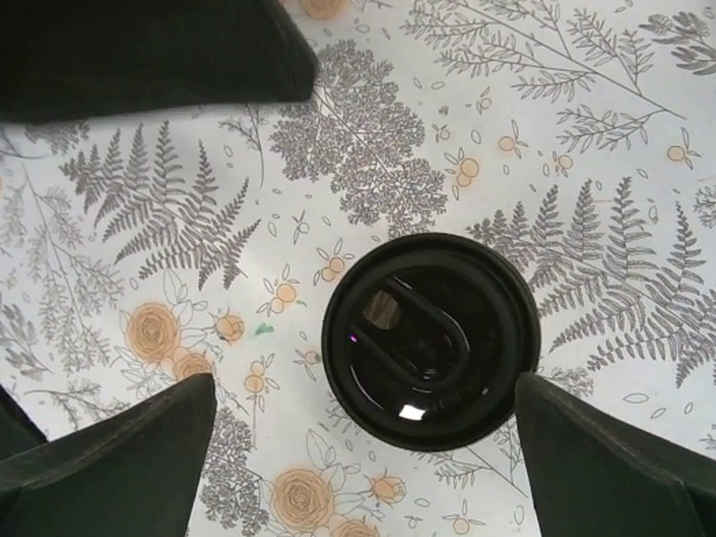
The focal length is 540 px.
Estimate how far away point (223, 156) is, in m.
0.343
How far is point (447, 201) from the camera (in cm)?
31.0
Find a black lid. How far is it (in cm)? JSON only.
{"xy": [432, 325], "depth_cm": 20.7}
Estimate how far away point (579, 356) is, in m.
0.293
